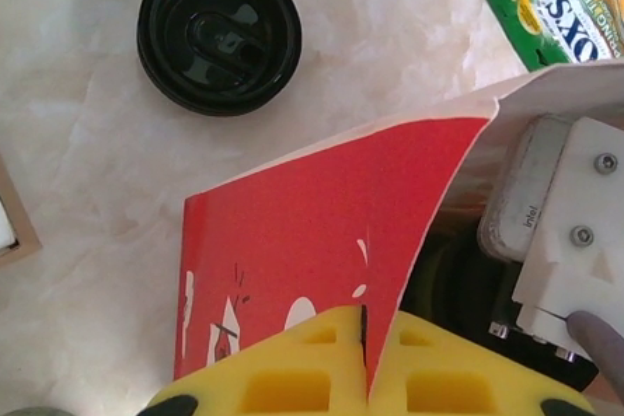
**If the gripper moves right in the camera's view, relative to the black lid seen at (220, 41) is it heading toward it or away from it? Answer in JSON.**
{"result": "away from it"}

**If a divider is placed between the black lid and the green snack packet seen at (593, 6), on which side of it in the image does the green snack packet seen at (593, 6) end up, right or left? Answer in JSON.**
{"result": "right"}

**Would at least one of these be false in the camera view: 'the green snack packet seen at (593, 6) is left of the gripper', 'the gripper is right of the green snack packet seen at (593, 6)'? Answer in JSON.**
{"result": "yes"}

